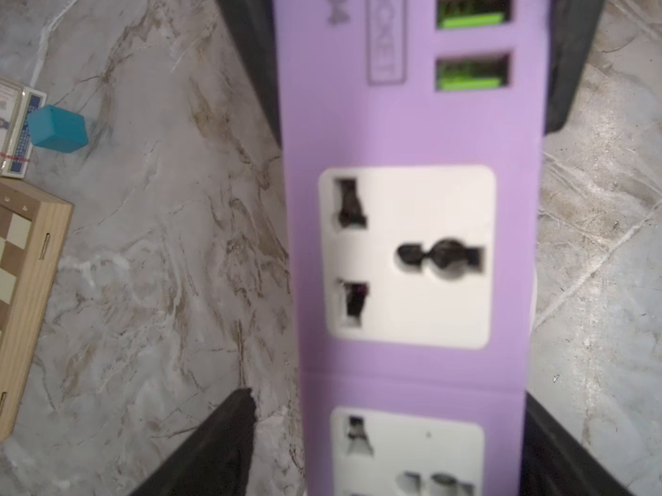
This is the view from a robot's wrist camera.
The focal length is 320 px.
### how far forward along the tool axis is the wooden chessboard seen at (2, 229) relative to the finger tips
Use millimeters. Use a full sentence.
The forward offset of the wooden chessboard seen at (2, 229) from the gripper's fingertips along the tool axis is 204 millimeters.

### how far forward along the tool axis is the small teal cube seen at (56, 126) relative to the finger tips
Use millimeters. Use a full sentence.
The forward offset of the small teal cube seen at (56, 126) from the gripper's fingertips along the tool axis is 242 millimeters.

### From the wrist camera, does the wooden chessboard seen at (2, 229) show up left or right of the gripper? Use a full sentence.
With the gripper as reference, the wooden chessboard seen at (2, 229) sits to the left.

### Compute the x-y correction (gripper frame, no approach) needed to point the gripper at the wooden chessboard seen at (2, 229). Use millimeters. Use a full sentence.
In the gripper frame, pointing the fingers straight at the wooden chessboard seen at (2, 229) calls for a shift of 354 millimeters left and 52 millimeters down.

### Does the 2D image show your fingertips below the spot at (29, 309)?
Yes.

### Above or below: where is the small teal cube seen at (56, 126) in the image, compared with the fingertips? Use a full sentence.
In the image, the small teal cube seen at (56, 126) is above the fingertips.

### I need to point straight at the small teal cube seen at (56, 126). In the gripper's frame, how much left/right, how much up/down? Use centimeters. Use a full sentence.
The sideways and vertical offset from the gripper's axis to the small teal cube seen at (56, 126) is 30.0 centimeters left and 2.9 centimeters up.

